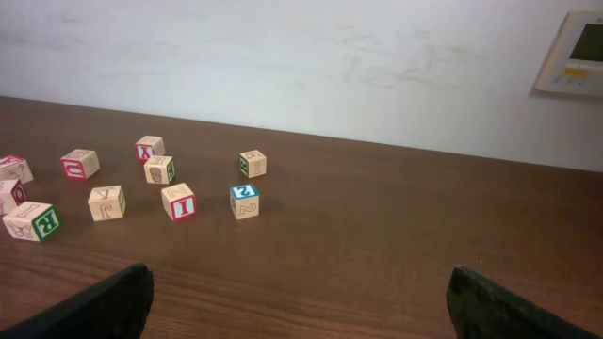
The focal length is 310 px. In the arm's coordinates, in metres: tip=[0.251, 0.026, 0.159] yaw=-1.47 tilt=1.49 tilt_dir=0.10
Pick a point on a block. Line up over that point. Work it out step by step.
Block: at (32, 221)
Spot straight below the gripper: below the image
Gap right in the image ~ -0.266 m
Gap up in the image ~ 0.177 m
Image right, in the arm's axes = (cos(yaw), sin(yaw)) = (cos(-1.47), sin(-1.47)) = (0.101, -0.995)
Image up, in the arm's axes = (-sin(yaw), cos(yaw)) = (0.995, 0.101)
Move = gap right * image right + gap up * image up = -0.266 * (0.101, -0.995) + 0.177 * (0.995, 0.101) = (0.149, 0.283) m
New position = tip + move = (0.251, 0.026) + (0.149, 0.283) = (0.400, 0.309) m
Length of the move = sqrt(0.149**2 + 0.283**2) = 0.320 m
Lined up before the move (within 0.02 m)? 0.320 >= 0.02, so no
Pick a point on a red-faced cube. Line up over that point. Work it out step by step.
Red-faced cube: at (80, 164)
Spot straight below the gripper: below the image
Gap right in the image ~ -0.295 m
Gap up in the image ~ 0.301 m
Image right, in the arm's axes = (cos(yaw), sin(yaw)) = (cos(-1.47), sin(-1.47)) = (0.101, -0.995)
Image up, in the arm's axes = (-sin(yaw), cos(yaw)) = (0.995, 0.101)
Move = gap right * image right + gap up * image up = -0.295 * (0.101, -0.995) + 0.301 * (0.995, 0.101) = (0.270, 0.324) m
New position = tip + move = (0.251, 0.026) + (0.270, 0.324) = (0.521, 0.350) m
Length of the move = sqrt(0.270**2 + 0.324**2) = 0.422 m
Lined up before the move (within 0.02 m)? 0.422 >= 0.02, so no
